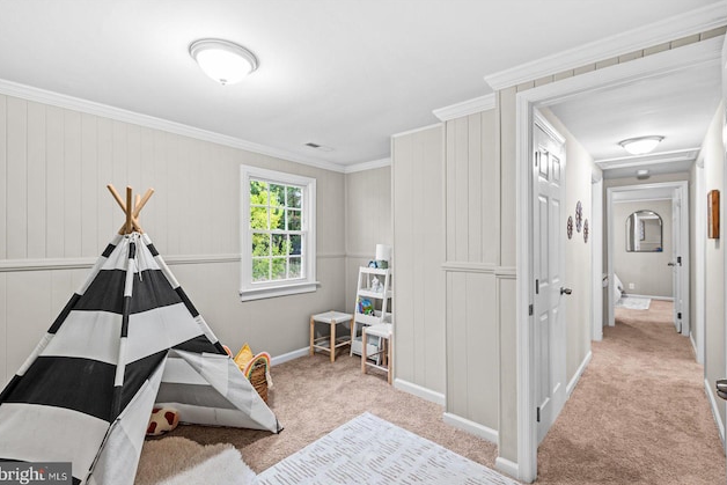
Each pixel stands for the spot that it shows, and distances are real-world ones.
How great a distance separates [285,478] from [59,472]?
1.12 meters

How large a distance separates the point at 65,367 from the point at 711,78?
13.5 feet

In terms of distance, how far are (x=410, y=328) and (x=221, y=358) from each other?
1697mm

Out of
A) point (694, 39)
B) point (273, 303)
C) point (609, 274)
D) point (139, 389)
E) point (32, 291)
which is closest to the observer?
point (694, 39)

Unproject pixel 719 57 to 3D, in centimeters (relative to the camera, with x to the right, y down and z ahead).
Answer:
(161, -84, 161)

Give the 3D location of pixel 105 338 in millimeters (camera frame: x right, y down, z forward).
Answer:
(-1440, 537, 1989)

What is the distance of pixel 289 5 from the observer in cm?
157

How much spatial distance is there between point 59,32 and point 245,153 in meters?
2.03

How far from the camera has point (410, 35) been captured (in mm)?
1801

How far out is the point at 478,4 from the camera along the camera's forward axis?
5.12 ft

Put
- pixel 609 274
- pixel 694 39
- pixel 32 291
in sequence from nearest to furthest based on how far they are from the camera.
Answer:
pixel 694 39, pixel 32 291, pixel 609 274

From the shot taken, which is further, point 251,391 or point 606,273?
point 606,273

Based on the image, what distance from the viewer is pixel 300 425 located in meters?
2.71

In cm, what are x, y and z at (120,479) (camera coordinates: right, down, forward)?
(-116, 114, 171)

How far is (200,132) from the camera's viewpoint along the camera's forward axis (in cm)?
337

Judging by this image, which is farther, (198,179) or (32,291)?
(198,179)

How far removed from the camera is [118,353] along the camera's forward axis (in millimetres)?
1956

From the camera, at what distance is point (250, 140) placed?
3.73 m

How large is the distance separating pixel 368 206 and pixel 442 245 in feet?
6.25

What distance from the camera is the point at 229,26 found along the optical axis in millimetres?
1719

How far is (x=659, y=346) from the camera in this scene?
4.67 metres

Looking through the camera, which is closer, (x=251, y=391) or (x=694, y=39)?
(x=694, y=39)

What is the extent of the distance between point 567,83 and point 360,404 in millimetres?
2779
